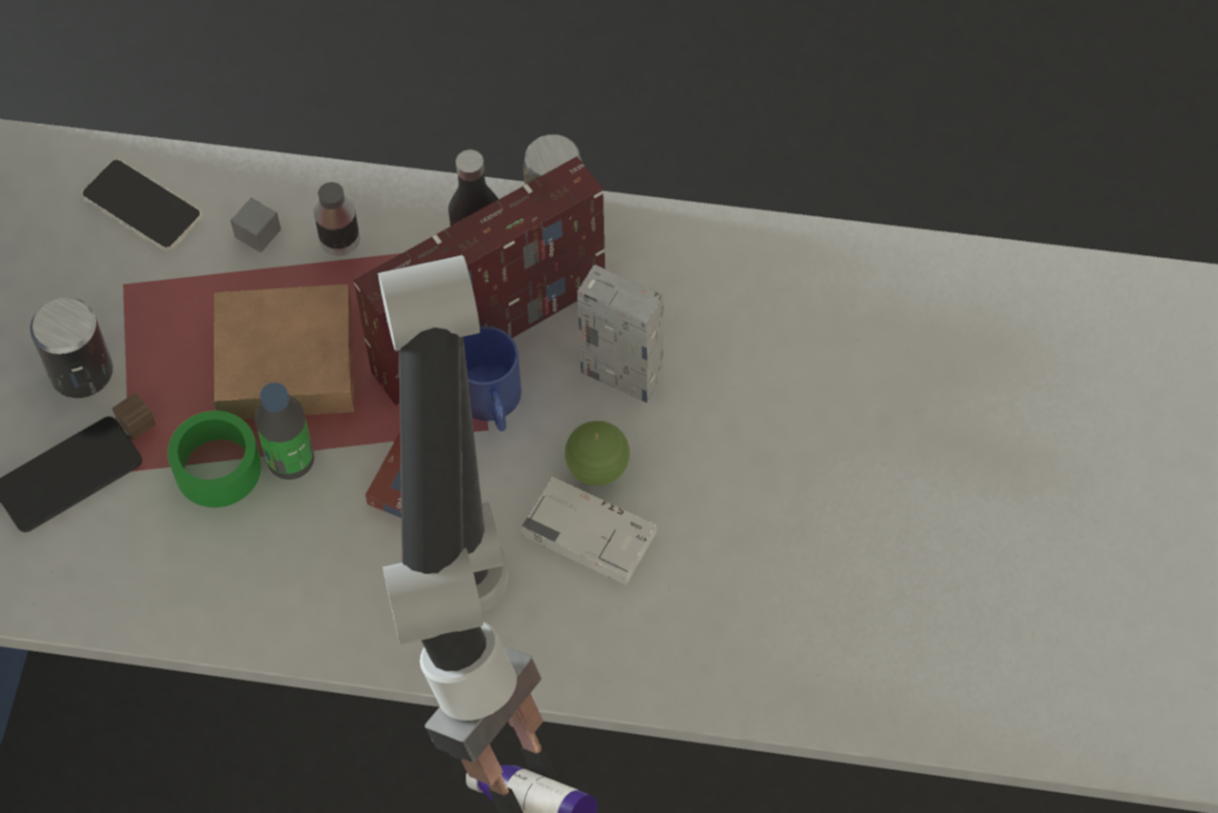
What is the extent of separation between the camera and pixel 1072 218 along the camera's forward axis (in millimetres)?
3994

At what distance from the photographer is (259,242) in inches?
115.10

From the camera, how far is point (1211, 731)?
2.632 meters

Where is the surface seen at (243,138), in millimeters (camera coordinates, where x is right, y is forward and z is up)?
(-605, 4090, 443)

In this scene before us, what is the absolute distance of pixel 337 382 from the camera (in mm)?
2799

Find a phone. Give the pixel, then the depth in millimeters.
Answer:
[68,473], 2790 millimeters

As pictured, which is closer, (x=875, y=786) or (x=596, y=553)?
(x=596, y=553)

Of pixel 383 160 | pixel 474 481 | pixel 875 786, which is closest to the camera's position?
pixel 474 481

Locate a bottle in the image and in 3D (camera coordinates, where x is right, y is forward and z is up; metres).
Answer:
(284, 432), at (-0.355, 2.701, -0.029)

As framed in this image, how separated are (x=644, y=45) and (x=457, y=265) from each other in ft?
6.841

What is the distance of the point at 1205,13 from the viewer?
4.193 m

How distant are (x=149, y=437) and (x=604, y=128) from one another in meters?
1.459

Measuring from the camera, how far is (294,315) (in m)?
2.842

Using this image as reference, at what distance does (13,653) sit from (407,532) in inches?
62.63

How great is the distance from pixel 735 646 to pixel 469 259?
0.510 meters

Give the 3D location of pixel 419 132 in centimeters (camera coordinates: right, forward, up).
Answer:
(-31.4, 409.2, 45.2)

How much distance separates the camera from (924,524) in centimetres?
275.7

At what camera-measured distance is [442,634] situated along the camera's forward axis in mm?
2176

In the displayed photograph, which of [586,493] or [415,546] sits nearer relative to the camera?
[415,546]
